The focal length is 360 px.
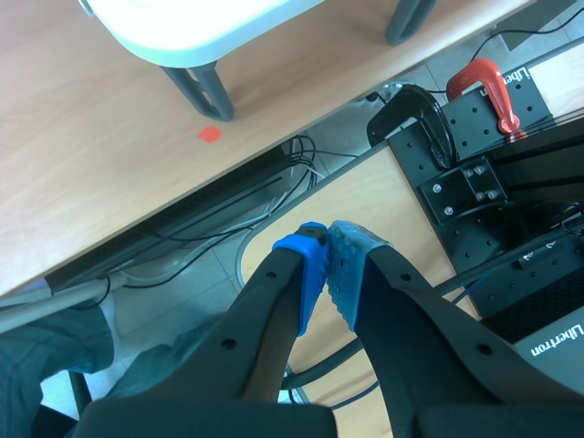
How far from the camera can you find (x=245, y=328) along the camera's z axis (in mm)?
72

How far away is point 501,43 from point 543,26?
11.1 cm

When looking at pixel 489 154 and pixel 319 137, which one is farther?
pixel 319 137

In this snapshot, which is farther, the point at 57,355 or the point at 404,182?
the point at 57,355

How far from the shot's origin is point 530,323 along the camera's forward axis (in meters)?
0.403

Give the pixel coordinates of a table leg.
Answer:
(196, 87)

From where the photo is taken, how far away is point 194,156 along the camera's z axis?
45.3 centimetres

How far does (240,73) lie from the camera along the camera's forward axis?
44.9 cm

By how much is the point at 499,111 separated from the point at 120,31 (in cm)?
40.5

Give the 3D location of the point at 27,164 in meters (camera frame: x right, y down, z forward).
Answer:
(-0.346, -0.079, 0.459)

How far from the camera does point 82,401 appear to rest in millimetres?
1128

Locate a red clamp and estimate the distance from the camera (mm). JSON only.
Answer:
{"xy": [495, 88], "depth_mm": 415}

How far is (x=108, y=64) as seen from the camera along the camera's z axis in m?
0.454

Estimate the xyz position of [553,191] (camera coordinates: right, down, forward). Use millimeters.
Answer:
(223, -30, 306)

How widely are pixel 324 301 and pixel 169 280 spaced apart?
33.87 inches

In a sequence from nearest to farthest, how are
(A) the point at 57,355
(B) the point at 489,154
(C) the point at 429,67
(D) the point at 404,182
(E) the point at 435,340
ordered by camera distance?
(E) the point at 435,340 < (B) the point at 489,154 < (D) the point at 404,182 < (A) the point at 57,355 < (C) the point at 429,67

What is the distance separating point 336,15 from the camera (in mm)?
446

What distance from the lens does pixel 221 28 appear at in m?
0.227

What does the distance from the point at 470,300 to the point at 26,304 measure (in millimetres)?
819
